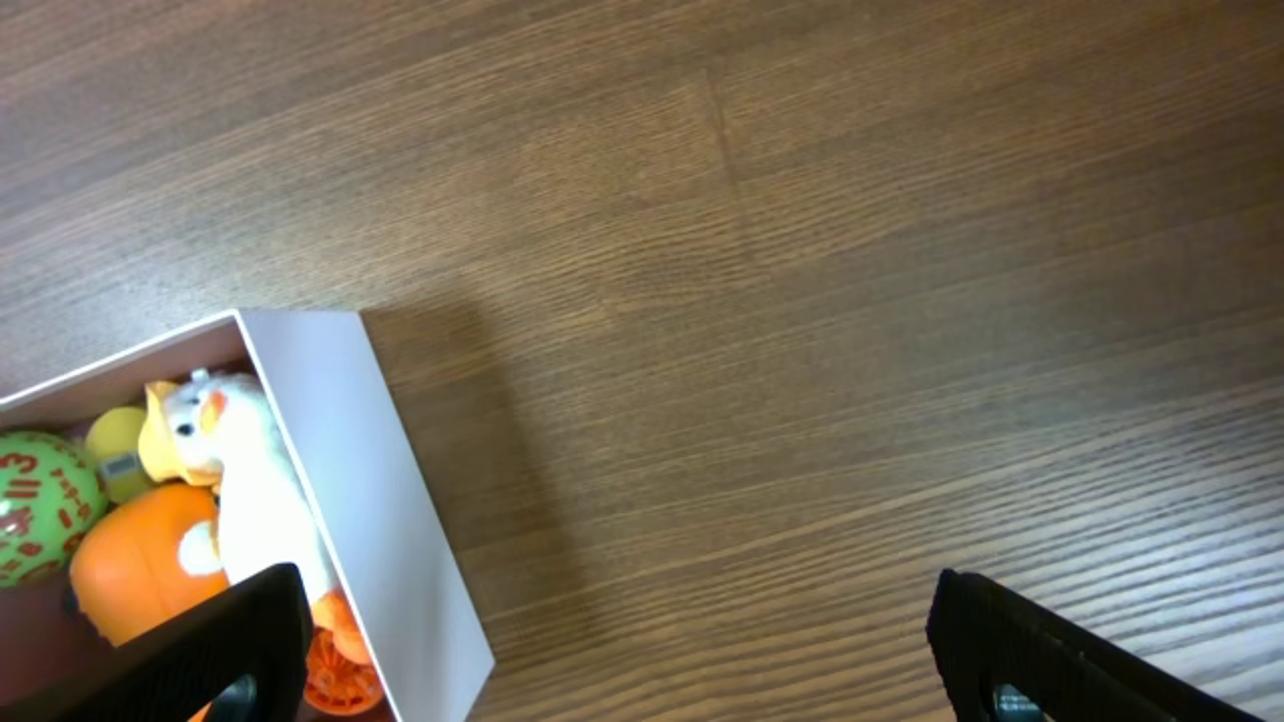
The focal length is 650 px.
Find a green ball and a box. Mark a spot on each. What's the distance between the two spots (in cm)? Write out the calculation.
Green ball: pixel (51, 490), depth: about 26.7 cm
Box: pixel (305, 347), depth: about 26.4 cm
Offset in the image plane: about 12.3 cm
Depth offset = 26.7 - 26.4 = 0.3 cm
Total distance = sqrt(offset in the image plane^2 + depth offset^2) = sqrt(12.3^2 + 0.3^2) = 12.3 cm
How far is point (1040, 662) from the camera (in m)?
0.07
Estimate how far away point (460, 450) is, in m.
0.32
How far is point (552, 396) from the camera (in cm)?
31.9
